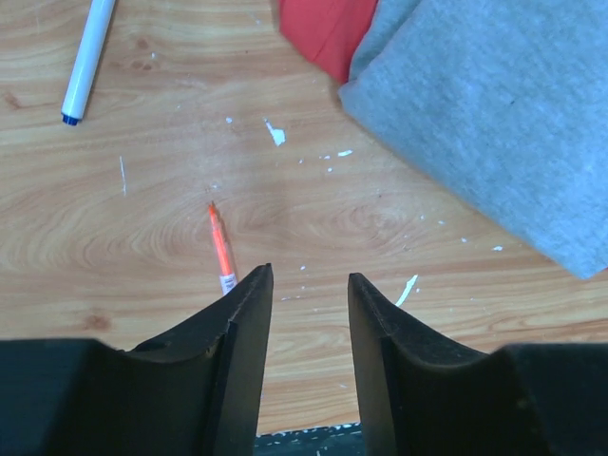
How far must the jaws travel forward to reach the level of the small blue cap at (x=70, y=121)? 9.0 centimetres.
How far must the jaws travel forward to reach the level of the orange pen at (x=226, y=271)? 5.1 centimetres.
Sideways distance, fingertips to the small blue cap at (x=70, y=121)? Left 13.2 centimetres.
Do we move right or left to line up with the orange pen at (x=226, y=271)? Left.
